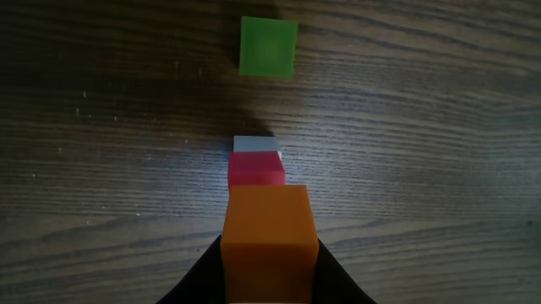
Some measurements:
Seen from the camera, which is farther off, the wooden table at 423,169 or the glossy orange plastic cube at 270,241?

wooden table

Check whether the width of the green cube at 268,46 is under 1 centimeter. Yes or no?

no

